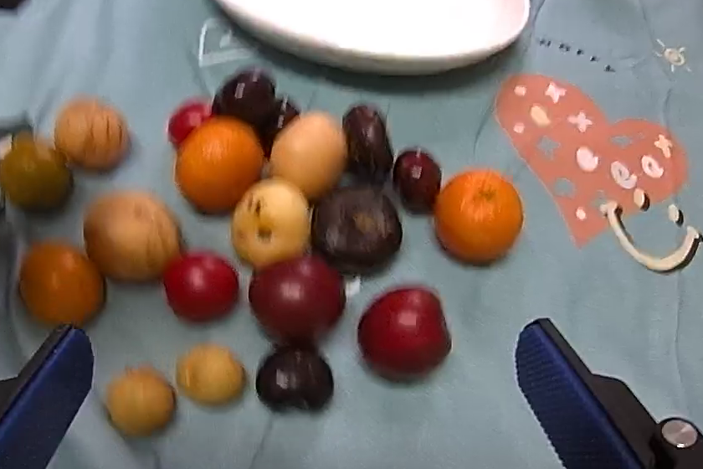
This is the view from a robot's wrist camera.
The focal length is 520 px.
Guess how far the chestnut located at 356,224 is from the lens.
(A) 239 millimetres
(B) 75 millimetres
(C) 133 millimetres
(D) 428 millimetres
A
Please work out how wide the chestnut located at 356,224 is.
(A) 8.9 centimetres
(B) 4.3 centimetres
B
